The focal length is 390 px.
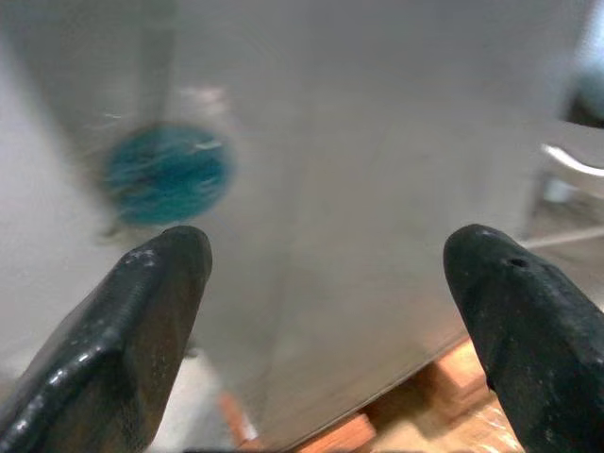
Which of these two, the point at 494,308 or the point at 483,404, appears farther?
the point at 483,404

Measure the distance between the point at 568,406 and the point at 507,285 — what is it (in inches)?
0.87

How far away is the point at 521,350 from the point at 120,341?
0.07 m

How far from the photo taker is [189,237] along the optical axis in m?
0.09

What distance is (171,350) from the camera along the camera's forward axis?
0.242 feet

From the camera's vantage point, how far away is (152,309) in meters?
0.06

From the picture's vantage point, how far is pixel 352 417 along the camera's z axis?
0.60m

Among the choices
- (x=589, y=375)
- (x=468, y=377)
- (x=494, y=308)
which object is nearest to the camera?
(x=589, y=375)

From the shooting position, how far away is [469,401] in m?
0.75

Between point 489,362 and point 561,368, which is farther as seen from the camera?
point 489,362

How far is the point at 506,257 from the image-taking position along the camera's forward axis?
7.8cm

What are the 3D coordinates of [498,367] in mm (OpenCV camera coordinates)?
(40, 28, 77)

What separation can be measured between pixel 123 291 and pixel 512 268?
71 mm

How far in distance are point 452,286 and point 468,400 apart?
2.551ft

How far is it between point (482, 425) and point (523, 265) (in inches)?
33.20

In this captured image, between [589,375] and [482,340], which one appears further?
[482,340]

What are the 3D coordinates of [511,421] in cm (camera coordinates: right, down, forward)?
(4.0, 3.8, 7.3)

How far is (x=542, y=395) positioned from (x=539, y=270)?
0.02 meters

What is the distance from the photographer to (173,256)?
77 millimetres

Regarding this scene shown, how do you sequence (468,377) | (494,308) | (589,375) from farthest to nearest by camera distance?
(468,377) → (494,308) → (589,375)

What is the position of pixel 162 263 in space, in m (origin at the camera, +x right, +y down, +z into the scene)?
(-0.027, 0.007, 0.073)

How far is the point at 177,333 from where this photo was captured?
0.253ft

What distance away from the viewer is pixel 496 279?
77mm
